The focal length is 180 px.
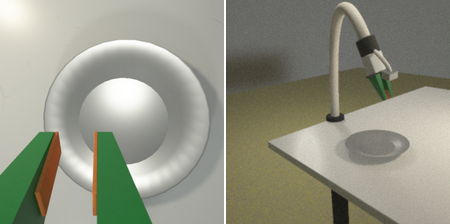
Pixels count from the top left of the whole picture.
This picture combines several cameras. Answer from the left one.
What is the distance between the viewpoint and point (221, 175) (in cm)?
28.1

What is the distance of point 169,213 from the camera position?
30.0 centimetres

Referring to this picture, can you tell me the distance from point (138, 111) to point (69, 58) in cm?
13.2

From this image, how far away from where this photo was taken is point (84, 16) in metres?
0.25

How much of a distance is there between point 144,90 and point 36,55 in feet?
0.56

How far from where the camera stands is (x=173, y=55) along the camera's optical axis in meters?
0.23

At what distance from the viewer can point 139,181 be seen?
279mm

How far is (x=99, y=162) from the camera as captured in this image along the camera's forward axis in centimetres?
6.0

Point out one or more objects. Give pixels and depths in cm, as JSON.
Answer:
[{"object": "plate", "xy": [133, 108], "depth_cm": 26.9}]

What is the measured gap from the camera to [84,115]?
27.7 centimetres

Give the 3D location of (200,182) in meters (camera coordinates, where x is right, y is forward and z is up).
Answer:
(0.137, 0.286, -0.110)

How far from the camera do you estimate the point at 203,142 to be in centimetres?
25.2

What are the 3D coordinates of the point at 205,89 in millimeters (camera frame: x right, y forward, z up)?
(131, 260, 32)

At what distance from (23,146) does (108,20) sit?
0.24 meters

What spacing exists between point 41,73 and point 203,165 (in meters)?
0.29
